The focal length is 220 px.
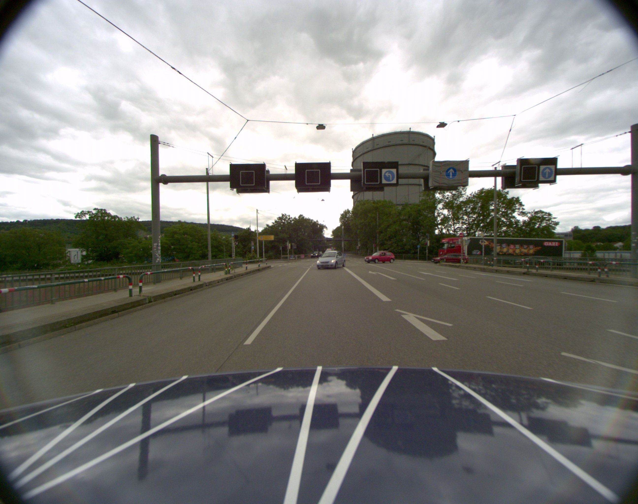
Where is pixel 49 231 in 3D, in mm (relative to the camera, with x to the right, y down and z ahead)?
(-52539, -4356, 43404)

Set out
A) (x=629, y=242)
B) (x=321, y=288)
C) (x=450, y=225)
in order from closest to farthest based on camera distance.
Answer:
(x=321, y=288)
(x=629, y=242)
(x=450, y=225)

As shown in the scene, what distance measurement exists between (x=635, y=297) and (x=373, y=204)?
53406mm

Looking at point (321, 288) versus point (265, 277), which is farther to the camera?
point (265, 277)

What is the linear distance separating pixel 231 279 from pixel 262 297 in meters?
5.70

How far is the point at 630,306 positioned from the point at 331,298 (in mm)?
9311

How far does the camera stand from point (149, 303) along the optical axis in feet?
23.3

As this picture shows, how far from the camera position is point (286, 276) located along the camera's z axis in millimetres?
15760

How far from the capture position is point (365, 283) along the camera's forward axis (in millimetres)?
11948

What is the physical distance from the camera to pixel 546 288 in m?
10.5

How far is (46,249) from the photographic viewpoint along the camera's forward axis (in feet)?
144

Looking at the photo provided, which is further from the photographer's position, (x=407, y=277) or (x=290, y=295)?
(x=407, y=277)

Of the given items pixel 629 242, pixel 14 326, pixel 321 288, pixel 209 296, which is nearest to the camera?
pixel 14 326

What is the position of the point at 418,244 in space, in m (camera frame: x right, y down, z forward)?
(18.20, -1.94, 41.33)

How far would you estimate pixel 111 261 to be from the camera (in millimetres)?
45160

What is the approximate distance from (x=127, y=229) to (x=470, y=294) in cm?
6090

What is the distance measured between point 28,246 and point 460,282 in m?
66.5

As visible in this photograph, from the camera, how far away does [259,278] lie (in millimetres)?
15088

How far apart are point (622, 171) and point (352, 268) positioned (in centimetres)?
1760

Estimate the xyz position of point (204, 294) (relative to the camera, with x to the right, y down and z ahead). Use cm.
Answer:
(-494, 172, 958)

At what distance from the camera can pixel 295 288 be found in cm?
1029

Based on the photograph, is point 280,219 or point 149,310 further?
point 280,219

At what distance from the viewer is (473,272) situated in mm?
18768
